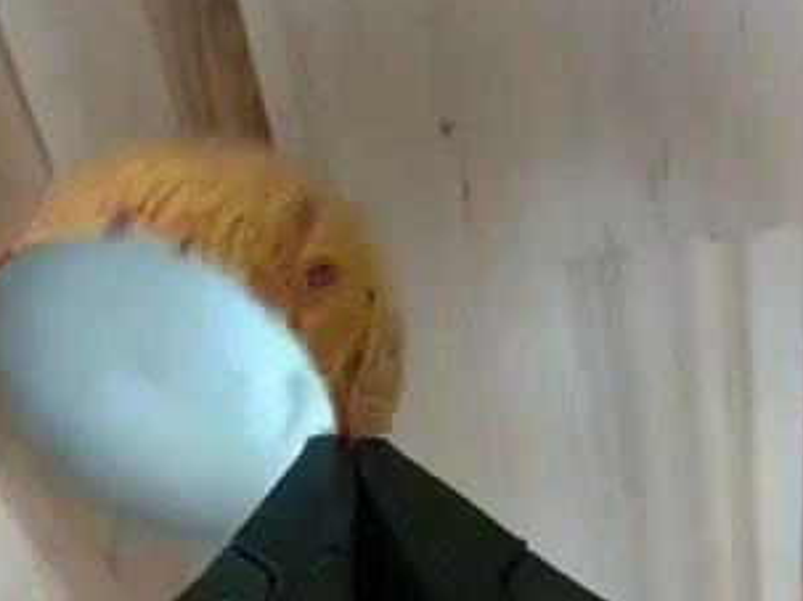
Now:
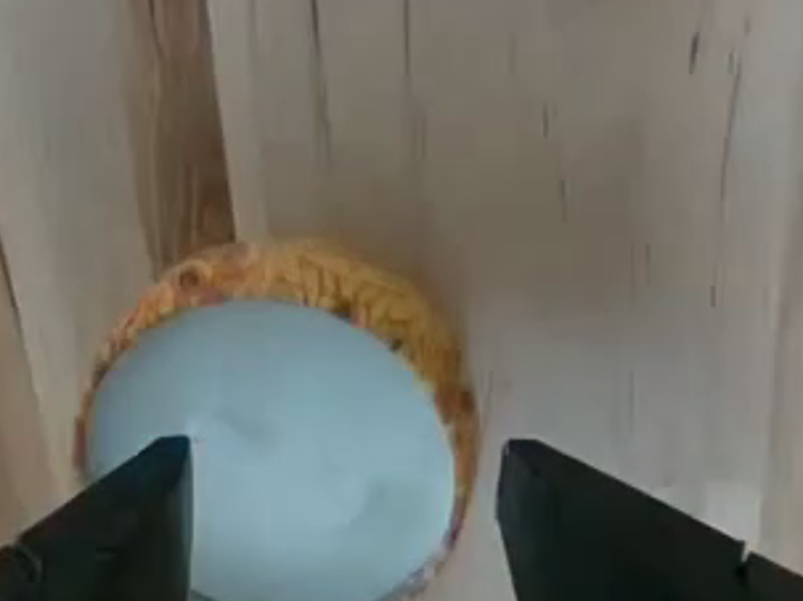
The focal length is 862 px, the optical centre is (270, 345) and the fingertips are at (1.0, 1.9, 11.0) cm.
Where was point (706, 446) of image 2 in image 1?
[746, 201]
